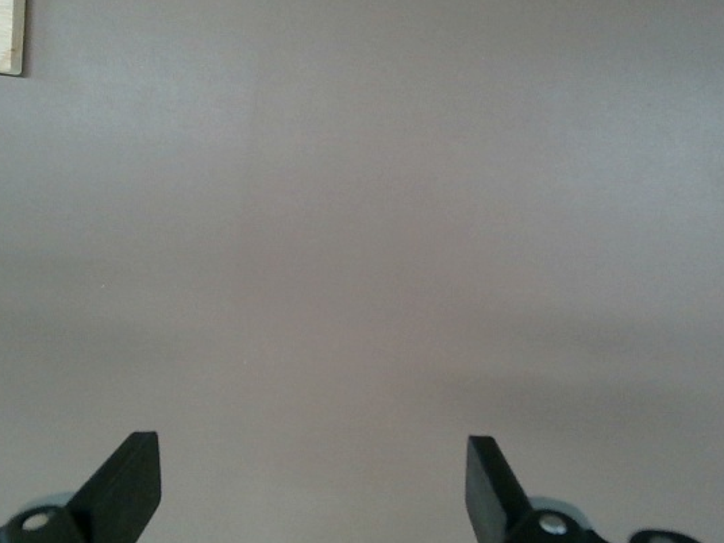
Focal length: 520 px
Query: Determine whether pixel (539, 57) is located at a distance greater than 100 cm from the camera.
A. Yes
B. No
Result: B
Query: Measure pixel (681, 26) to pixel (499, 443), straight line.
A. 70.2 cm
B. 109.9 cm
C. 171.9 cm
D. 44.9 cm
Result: D
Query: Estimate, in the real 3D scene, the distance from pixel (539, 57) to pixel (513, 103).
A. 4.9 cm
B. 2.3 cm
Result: A
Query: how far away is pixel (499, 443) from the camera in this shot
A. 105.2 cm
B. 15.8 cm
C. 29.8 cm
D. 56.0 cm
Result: D
